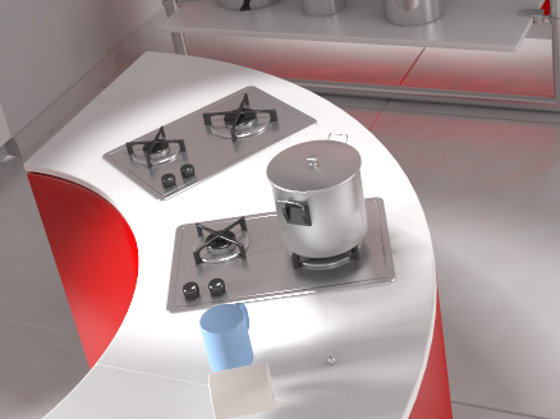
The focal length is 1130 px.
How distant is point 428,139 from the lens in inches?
169

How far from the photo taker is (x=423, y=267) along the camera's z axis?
7.35 feet

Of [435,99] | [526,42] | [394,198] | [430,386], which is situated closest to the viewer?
[430,386]

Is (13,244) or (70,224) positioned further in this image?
(13,244)

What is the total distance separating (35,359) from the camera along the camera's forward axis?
3.61 meters

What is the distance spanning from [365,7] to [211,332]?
2650mm

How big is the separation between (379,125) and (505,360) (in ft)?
4.73

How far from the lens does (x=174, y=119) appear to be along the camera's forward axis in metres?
2.91

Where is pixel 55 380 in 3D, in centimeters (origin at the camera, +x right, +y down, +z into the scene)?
(-68, 51, 352)

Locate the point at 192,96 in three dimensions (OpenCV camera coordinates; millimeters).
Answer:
(-231, -299, 2996)

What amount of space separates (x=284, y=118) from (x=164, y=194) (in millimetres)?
393

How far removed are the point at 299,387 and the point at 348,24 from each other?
2501mm

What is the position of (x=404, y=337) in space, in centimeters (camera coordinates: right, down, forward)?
(23, 23, 208)

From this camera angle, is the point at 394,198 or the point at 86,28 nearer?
the point at 394,198

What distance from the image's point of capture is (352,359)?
6.75 feet

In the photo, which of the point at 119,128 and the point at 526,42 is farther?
the point at 526,42

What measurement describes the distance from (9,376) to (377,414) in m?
1.92

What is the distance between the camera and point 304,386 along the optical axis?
6.63ft

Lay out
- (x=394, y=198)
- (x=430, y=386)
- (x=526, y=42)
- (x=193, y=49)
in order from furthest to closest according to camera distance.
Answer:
1. (x=193, y=49)
2. (x=526, y=42)
3. (x=394, y=198)
4. (x=430, y=386)

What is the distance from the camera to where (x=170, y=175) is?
103 inches

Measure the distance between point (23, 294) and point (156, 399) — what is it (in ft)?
6.42

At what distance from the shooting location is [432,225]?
384 centimetres

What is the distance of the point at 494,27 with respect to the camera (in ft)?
13.4
